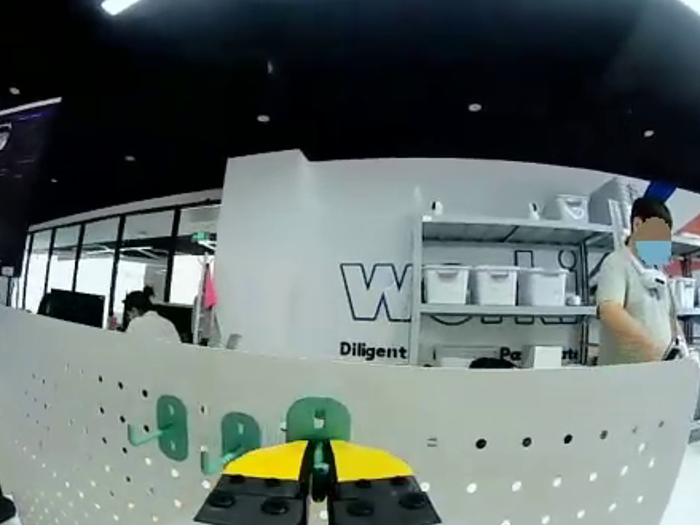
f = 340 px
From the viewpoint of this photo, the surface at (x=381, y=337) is 2.57 m away.
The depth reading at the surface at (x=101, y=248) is 3.88 m.
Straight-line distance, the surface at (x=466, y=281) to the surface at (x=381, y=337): 0.86 m.
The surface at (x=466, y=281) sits 2.02 m from the camera.
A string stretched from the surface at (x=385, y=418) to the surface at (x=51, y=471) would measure 0.34 m.
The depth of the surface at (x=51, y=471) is 0.19 m.
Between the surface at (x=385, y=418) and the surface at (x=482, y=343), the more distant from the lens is the surface at (x=482, y=343).
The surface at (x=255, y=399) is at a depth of 0.17 m.
